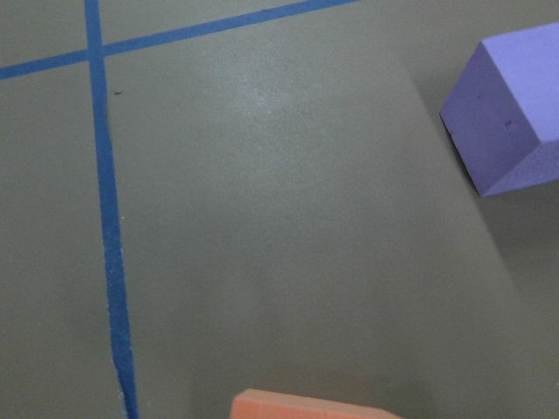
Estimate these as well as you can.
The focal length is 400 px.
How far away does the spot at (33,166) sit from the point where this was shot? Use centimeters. Roughly 24.0 centimeters.
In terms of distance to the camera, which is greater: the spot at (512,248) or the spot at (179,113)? The more distant is the spot at (179,113).
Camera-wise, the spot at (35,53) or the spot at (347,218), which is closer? The spot at (347,218) is nearer the lens.
